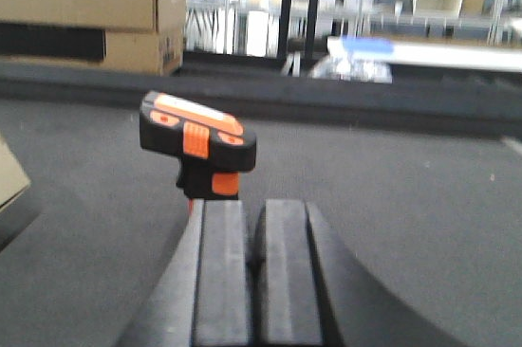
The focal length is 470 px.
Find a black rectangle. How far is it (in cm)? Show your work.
Pixel: (37, 41)
Opposite edges: (46, 57), (48, 26)
Size in pixels = √((48 − 46)² + (57 − 26)²) = 31 px
Actual size ≈ 6.7 cm
Depth = focal length × actual size / size in pixels = 470 × 6.7 / 31 = 101.6 cm
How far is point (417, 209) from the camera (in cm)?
62.5
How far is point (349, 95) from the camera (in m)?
0.93
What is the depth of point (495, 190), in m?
0.69
